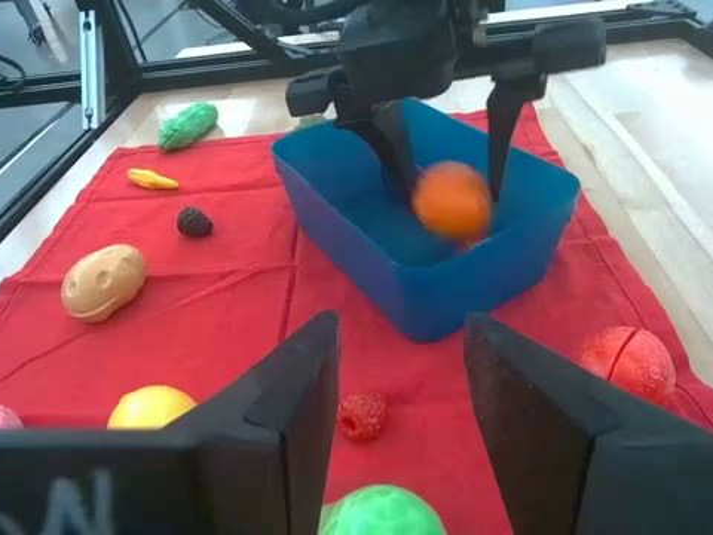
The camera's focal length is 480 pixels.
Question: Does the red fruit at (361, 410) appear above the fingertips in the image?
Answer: no

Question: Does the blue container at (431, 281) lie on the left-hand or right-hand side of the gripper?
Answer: right

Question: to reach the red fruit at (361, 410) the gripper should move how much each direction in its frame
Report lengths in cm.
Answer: 0.7cm to the left, 9.6cm down, 10.4cm forward

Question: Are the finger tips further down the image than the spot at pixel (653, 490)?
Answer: no

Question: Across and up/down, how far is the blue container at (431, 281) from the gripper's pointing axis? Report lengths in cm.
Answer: 2.9cm to the right, 3.9cm down

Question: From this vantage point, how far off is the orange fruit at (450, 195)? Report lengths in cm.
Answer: 32.3cm

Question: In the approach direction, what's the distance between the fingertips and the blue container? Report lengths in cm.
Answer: 13.2cm

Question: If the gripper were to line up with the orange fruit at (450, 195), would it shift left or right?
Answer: right

